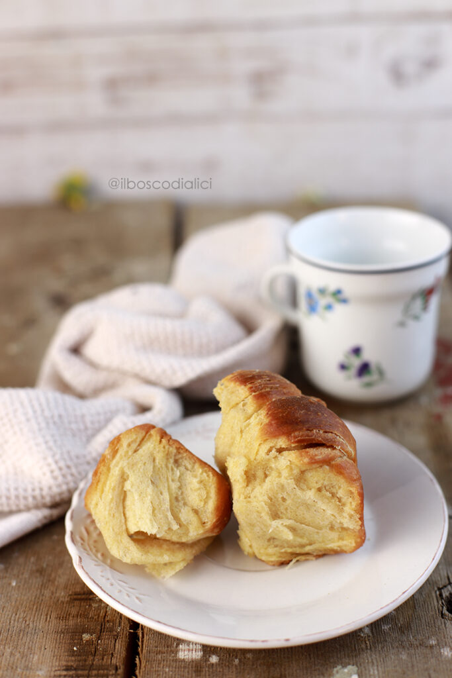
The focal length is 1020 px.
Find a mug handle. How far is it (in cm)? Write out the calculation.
Location: (272, 292)
Endpoints: (272, 266), (291, 324)
Apparent size = sqrt((291 - 272)**2 + (324 - 266)**2) = 61 px
Physical size ~ 3.5 cm
Distance = focal length * physical size / apparent size = 1020 * 3.5 / 61 = 58.5 cm
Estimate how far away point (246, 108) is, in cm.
87.3
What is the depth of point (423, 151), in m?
0.887
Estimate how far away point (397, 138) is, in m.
0.882
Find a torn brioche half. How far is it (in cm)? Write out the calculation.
Location: (288, 471)
Endpoints: (245, 370), (323, 555)
Apparent size = sqrt((323 - 245)**2 + (555 - 370)**2) = 201 px
Physical size ~ 8.8 cm
Distance = focal length * physical size / apparent size = 1020 * 8.8 / 201 = 44.7 cm
